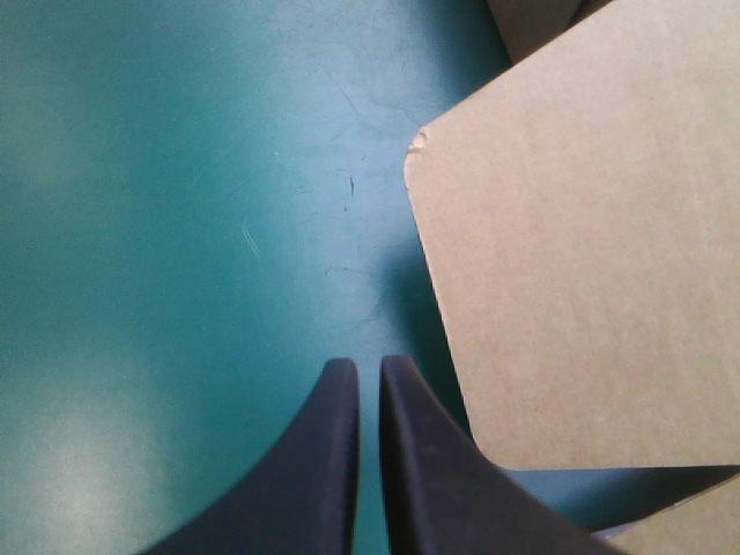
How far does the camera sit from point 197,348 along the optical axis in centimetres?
24.9

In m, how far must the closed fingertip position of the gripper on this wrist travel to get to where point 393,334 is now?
0.135

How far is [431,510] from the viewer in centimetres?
6.6

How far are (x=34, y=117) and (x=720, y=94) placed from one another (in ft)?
0.914

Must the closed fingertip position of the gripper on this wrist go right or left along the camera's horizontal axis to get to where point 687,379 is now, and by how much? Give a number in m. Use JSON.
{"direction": "right", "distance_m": 0.071}

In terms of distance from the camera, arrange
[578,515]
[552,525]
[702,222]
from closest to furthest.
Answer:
[552,525] < [702,222] < [578,515]

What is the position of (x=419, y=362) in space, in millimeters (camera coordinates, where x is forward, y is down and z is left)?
(252, 50, -24)

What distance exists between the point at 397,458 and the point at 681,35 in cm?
10.3

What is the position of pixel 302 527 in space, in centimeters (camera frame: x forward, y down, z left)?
(6.2, 3.0, 0.7)

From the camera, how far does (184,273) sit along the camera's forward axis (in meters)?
0.257

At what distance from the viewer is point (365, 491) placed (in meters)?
0.239

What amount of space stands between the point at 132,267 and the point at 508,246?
0.568 ft

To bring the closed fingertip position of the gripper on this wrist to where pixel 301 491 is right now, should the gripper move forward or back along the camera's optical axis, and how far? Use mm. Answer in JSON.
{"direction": "back", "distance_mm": 49}

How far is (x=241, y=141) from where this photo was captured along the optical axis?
0.903 feet

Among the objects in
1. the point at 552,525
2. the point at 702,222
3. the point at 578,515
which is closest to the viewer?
the point at 552,525

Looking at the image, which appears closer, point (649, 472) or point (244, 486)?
point (244, 486)

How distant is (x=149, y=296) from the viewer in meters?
0.254

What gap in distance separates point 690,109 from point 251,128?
0.201 m

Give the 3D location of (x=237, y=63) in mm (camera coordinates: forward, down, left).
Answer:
(286, -93, 64)

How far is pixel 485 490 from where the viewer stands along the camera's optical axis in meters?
0.071

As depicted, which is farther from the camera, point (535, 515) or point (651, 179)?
point (651, 179)

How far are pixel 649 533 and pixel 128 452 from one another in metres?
0.214

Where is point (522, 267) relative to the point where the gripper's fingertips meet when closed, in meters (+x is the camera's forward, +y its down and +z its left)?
(0.039, -0.026, -0.042)

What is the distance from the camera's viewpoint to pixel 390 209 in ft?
0.886

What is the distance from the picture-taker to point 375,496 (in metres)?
0.238

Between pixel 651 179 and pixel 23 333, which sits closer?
pixel 651 179

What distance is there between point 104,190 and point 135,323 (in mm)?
65
